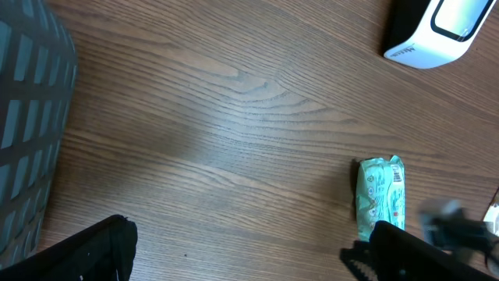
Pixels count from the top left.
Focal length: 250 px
I'd like to know the vertical offset, gripper frame, from my fingers' line to the white barcode scanner.
2.6in up
I'd like to know the vertical offset, gripper frame, from my fingers' line to the grey basket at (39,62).
1.9in up
How far apart are the fingertips and the green packet?
12.4in
can u tell if the white barcode scanner is left or right of gripper
Right
The grey basket sideways from the fingers: how far?
5.1in to the left
What's the forward offset of the white barcode scanner from the fingertips along the tool axis?
10.2in
